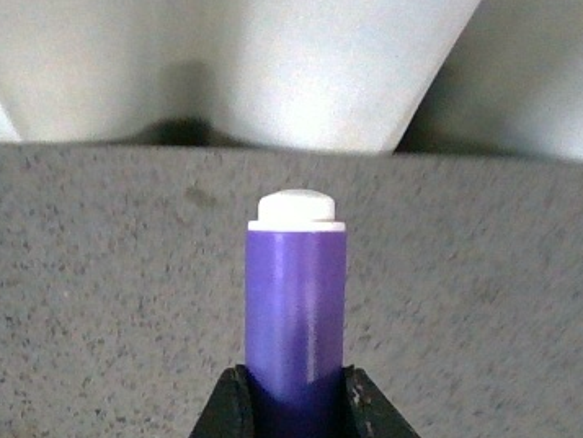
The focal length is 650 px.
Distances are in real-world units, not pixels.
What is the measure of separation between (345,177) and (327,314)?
230 mm

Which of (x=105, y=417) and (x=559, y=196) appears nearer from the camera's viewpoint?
(x=105, y=417)

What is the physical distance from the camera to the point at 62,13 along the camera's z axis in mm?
232

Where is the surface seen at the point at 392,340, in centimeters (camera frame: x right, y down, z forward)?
(4.4, 5.4, 28.9)

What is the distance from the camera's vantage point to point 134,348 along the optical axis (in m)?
0.265

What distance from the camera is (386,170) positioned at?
0.326m

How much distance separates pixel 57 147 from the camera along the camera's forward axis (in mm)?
300

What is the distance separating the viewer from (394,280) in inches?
11.88

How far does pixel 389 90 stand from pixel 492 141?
4.55 inches

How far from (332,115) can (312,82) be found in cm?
2.3

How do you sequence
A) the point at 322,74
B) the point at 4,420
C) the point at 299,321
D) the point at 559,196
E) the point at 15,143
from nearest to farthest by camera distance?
the point at 299,321, the point at 4,420, the point at 322,74, the point at 15,143, the point at 559,196

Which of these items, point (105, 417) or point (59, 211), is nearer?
point (105, 417)

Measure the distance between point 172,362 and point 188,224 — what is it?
6.4 cm

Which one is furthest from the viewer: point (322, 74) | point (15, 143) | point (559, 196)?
point (559, 196)

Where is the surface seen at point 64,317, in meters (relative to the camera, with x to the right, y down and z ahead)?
(-0.096, 0.042, 0.266)

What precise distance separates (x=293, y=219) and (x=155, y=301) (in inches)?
7.59

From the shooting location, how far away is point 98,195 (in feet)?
0.963

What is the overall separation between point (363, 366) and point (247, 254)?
19.5 cm

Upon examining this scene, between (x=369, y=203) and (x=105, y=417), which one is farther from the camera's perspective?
(x=369, y=203)

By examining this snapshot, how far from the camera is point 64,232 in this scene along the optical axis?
283 millimetres

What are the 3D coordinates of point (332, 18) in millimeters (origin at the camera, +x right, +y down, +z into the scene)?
(14, -72, 244)

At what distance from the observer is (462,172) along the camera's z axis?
0.334 m

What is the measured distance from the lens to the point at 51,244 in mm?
279
